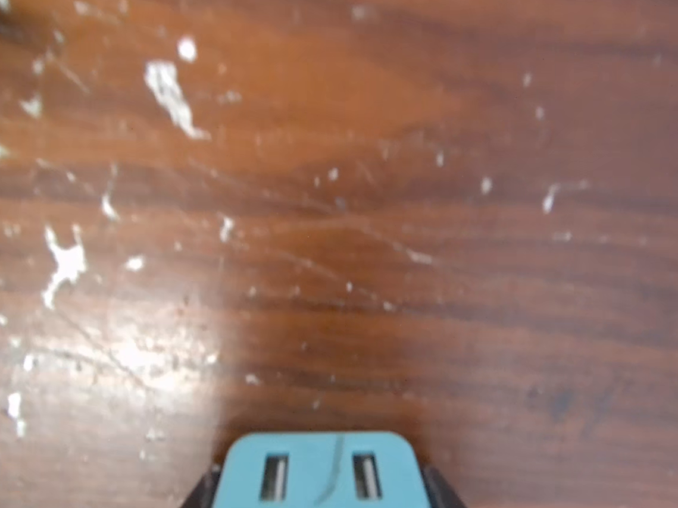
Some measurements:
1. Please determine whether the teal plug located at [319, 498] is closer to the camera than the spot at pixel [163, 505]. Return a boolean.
True
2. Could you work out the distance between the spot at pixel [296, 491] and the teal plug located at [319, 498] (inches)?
0.2 in
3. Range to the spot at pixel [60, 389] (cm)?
8.4 cm
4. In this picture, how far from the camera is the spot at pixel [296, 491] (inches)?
2.9 in
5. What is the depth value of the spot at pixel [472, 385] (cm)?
9.2 cm
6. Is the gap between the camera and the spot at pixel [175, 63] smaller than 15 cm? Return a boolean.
True
